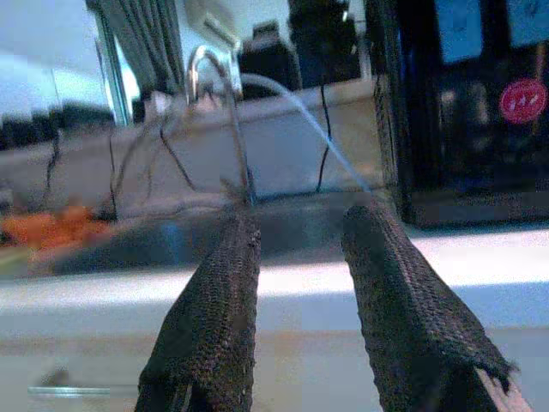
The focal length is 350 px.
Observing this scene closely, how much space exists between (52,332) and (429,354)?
1.307 feet

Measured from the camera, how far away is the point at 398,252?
75mm

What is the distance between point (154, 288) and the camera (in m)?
0.322

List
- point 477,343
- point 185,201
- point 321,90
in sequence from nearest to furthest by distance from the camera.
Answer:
point 477,343 < point 321,90 < point 185,201

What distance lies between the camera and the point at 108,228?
2.613 ft

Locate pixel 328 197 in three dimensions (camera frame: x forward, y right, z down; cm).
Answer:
(70.6, 10.2, -1.5)

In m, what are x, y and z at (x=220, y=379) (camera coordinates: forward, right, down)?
(0.059, -0.010, 0.030)

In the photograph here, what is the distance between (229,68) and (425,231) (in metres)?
0.578

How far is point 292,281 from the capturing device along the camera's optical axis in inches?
11.69

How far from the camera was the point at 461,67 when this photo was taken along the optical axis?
38.2cm

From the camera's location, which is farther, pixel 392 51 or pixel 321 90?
pixel 321 90

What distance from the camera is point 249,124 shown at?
30.09 inches

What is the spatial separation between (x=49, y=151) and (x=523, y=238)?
3.453 ft

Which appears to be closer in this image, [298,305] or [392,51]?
[298,305]

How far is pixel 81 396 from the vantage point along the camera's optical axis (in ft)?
1.162

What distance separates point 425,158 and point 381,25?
0.151m

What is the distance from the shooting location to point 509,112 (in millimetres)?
387

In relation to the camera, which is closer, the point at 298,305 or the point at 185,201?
the point at 298,305

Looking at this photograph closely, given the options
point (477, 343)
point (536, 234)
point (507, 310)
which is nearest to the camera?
point (477, 343)

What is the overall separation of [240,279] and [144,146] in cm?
85.4

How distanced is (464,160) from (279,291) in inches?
10.58

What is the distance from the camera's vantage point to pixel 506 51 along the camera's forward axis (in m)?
0.373

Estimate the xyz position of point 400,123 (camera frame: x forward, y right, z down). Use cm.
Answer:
(38.4, 13.5, -9.0)
